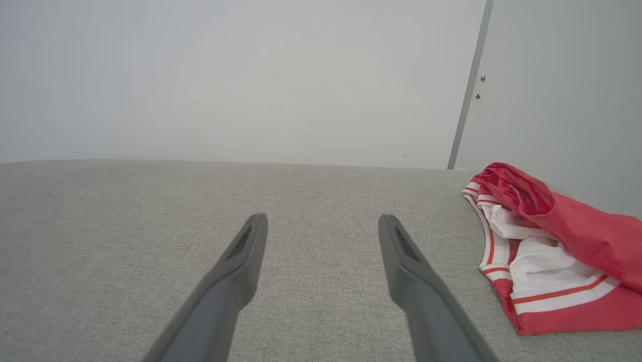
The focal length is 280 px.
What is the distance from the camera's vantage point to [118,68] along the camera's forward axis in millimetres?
589

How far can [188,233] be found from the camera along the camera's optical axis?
294mm

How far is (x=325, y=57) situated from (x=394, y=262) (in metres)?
0.557

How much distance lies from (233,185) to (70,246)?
18.5 cm

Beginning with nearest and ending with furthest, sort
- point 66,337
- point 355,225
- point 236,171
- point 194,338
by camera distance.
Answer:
point 194,338 < point 66,337 < point 355,225 < point 236,171

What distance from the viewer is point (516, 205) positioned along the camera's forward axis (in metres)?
0.283

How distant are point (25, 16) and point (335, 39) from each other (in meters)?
0.653

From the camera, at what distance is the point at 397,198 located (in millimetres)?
361

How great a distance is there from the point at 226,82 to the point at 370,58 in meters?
0.308

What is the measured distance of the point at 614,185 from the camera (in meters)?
0.731

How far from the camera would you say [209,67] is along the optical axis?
1.922 ft

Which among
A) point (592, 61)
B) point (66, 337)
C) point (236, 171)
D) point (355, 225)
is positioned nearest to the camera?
point (66, 337)

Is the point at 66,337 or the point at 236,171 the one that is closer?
the point at 66,337

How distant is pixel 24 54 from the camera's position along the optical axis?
1.892 ft

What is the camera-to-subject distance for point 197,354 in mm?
61

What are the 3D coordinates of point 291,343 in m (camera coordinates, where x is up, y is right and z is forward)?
(-0.115, -0.021, 0.201)

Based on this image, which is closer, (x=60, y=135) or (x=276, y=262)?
(x=276, y=262)

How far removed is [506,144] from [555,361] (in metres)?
0.626

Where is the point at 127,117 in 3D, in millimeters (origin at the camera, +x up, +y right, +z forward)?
(148, -448, 638)

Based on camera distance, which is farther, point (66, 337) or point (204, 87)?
point (204, 87)

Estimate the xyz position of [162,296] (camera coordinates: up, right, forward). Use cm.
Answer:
(-9.5, -13.0, 23.1)

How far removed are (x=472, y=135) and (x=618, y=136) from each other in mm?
373

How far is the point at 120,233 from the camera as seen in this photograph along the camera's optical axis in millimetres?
296
